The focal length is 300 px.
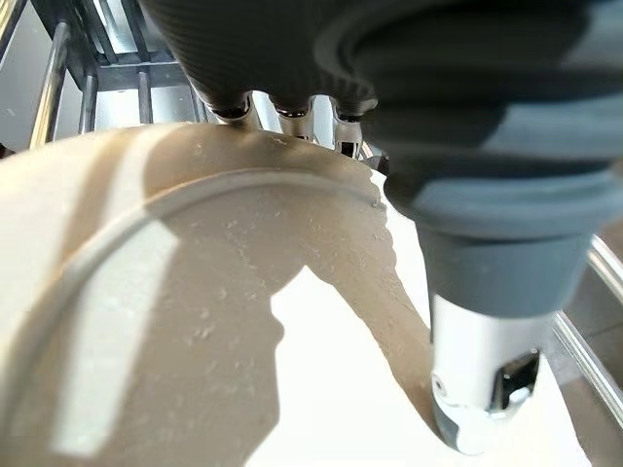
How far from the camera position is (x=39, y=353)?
71 millimetres

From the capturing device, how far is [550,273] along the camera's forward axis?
0.203 ft

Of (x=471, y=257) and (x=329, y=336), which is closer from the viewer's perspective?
(x=471, y=257)

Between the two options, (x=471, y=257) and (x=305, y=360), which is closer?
(x=471, y=257)

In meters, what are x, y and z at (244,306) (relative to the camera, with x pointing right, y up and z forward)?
(-0.023, -0.018, 0.096)

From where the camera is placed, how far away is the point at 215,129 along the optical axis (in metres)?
0.115

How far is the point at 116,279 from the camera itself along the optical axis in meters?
0.084

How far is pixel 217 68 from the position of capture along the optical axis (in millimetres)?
78

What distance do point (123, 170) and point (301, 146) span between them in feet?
0.215

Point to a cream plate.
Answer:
(196, 320)

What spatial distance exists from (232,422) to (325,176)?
92 millimetres

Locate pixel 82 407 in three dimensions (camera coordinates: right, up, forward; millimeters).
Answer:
(-55, -37, 71)

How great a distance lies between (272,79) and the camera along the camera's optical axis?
0.079 m

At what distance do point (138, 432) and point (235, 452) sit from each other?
2.5 cm

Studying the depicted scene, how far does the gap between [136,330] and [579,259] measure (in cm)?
10.5

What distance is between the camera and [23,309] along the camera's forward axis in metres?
0.071

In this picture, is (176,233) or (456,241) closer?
(456,241)

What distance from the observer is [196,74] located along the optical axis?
0.084m
